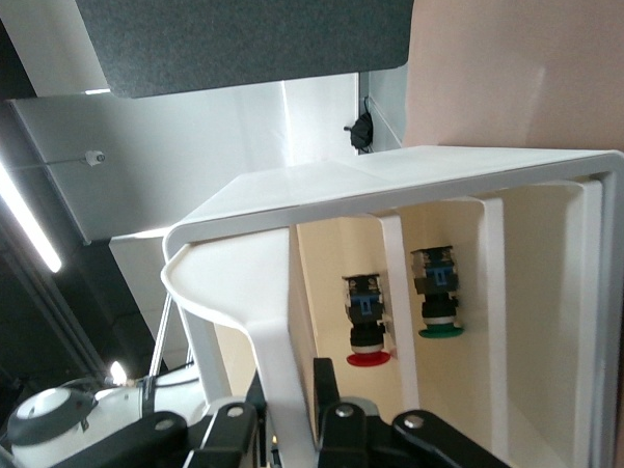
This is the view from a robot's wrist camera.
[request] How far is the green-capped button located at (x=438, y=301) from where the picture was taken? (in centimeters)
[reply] 34.5 centimeters
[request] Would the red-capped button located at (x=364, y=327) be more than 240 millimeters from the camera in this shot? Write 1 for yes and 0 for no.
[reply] 1
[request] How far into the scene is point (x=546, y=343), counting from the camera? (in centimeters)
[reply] 32.8 centimeters
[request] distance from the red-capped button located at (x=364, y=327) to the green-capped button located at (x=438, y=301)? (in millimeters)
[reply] 68 millimeters
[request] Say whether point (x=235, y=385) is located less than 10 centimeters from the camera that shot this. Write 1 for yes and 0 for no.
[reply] 0
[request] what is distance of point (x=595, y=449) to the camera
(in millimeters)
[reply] 301 millimeters
